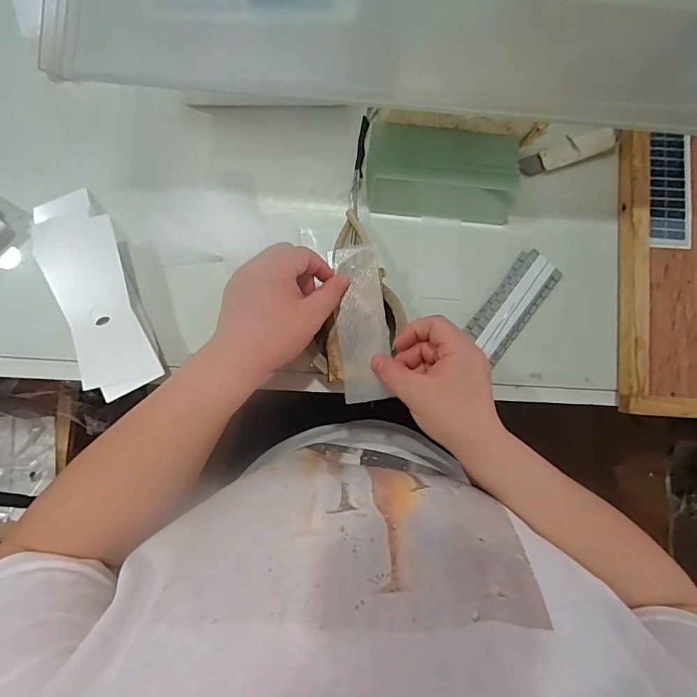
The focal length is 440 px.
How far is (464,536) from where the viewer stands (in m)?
0.27

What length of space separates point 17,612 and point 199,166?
368 millimetres

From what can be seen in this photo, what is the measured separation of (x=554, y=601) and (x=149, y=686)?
8.50 inches

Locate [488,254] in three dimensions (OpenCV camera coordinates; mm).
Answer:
(141, -95, 439)

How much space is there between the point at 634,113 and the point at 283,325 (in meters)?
0.35

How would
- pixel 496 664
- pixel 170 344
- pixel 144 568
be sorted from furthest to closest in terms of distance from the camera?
pixel 170 344, pixel 144 568, pixel 496 664

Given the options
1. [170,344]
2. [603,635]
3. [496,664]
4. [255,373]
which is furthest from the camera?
[170,344]

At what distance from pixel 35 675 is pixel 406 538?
200mm

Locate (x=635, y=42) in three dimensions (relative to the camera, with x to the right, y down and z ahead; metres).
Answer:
(0.243, -0.259, 0.369)

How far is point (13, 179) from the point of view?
0.41m

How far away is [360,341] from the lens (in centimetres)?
38.0

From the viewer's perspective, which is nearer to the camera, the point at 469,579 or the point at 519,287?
the point at 469,579

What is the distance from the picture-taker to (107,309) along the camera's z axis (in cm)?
37.6

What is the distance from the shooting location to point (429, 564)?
260 millimetres

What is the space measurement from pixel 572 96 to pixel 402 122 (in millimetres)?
149

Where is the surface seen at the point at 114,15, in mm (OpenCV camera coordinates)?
(-167, -239, 312)

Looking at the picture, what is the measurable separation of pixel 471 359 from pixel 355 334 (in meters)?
0.10

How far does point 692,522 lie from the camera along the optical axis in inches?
41.53

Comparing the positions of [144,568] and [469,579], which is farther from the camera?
[144,568]

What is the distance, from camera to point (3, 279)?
40.3cm

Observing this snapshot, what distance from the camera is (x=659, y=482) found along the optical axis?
27.24 inches

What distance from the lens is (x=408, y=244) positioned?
0.43m

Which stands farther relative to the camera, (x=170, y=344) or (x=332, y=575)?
(x=170, y=344)
